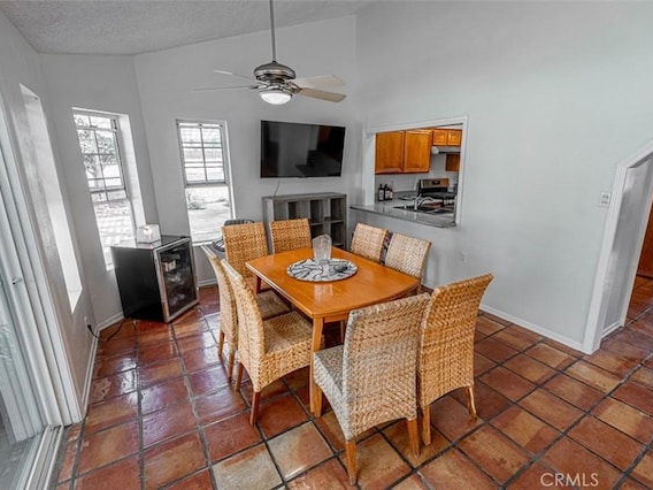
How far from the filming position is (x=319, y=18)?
404 cm

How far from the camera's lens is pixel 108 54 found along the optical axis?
3.06 metres

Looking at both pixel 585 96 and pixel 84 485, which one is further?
pixel 585 96

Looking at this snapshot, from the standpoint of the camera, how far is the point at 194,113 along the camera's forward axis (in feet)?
12.2

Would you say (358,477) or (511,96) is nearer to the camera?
(358,477)

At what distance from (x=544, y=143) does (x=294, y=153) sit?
273 centimetres

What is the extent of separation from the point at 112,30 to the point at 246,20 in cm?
123

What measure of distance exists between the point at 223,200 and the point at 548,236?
3.56m

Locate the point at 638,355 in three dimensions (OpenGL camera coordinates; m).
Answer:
(2.51, -0.89, -2.51)

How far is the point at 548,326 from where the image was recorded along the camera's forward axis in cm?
282

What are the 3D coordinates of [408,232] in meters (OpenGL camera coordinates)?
(1.06, 0.15, -4.15)

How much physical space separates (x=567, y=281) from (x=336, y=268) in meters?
1.94

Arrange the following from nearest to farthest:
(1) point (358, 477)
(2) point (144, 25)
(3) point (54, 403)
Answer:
(1) point (358, 477) → (3) point (54, 403) → (2) point (144, 25)

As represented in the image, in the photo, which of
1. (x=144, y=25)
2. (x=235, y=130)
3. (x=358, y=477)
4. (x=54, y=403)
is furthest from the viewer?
(x=235, y=130)

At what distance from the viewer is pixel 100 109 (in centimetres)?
306

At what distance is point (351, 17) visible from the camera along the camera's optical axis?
432cm

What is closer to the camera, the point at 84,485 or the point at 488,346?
the point at 84,485

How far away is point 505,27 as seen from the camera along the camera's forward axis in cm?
275

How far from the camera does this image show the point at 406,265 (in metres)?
2.63

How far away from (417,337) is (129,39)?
317cm

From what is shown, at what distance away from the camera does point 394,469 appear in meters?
1.67

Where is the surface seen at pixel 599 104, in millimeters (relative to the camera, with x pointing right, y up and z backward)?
(1971, 1015, -2267)

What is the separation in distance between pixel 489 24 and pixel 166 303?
3939 millimetres
